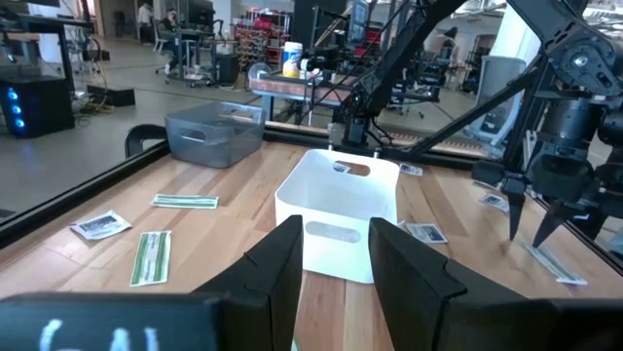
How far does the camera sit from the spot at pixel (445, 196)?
Roughly 583 mm from the viewpoint.
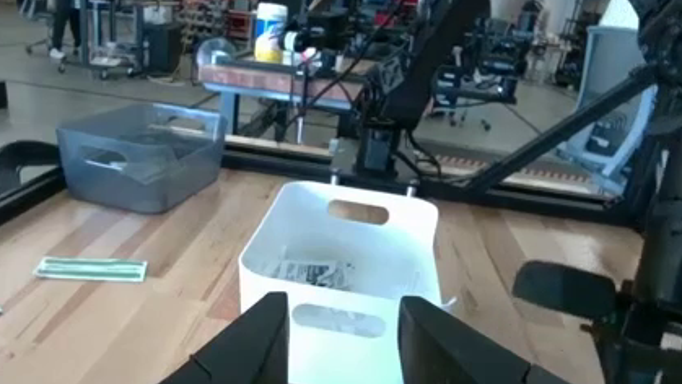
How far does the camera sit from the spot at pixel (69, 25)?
Roughly 4477 mm from the viewpoint.
